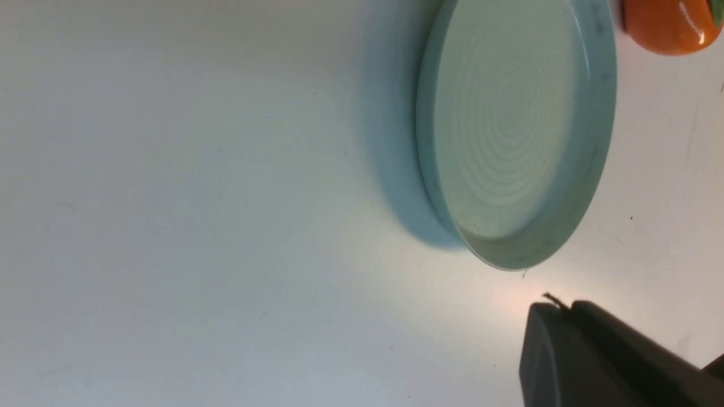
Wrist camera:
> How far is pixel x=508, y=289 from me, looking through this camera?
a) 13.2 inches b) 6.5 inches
a) 13.2 inches
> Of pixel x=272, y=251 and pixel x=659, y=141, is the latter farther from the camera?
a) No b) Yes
b) Yes
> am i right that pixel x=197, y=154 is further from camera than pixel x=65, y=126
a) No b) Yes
b) Yes
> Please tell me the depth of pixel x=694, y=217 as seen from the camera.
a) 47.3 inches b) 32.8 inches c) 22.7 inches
c) 22.7 inches
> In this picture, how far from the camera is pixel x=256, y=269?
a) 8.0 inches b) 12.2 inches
a) 8.0 inches
